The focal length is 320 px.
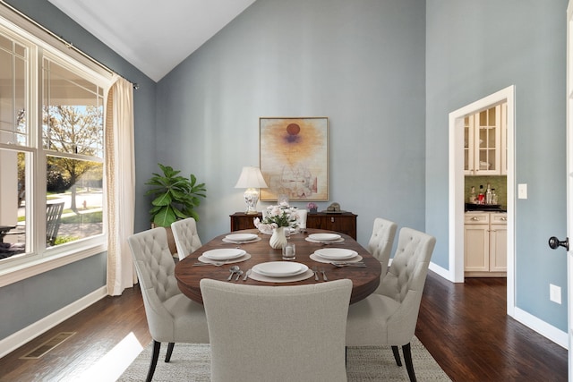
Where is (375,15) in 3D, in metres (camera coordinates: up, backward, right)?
(2.52, -4.57, 1.28)

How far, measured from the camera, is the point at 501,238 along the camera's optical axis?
3.95 metres

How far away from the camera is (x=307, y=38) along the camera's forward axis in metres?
4.57

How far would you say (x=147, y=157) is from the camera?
437 cm

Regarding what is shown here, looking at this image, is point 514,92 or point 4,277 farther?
point 514,92

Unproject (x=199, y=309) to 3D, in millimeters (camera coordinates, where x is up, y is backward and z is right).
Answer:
(-658, -1757, -482)

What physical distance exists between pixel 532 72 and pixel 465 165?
1.80 metres

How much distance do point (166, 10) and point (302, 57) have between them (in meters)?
1.88

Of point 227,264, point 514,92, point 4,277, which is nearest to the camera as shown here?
point 227,264

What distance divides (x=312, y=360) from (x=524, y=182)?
8.85 feet

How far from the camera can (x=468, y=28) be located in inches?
140

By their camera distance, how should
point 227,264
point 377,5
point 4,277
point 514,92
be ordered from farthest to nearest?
point 377,5
point 514,92
point 4,277
point 227,264

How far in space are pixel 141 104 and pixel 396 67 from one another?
3.57 metres

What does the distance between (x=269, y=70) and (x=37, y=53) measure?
2.73 metres

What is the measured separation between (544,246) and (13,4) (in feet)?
14.4

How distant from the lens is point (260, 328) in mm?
1003

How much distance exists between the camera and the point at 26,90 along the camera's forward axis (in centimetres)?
255

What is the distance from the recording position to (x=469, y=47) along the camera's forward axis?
11.6 ft

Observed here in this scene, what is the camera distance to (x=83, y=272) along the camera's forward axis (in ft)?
10.1

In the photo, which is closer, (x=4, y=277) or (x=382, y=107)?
(x=4, y=277)

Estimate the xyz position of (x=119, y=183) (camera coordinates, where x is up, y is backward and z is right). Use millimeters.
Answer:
(79, -3502, -1838)

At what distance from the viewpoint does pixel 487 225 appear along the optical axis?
394cm

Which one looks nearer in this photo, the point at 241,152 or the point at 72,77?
the point at 72,77
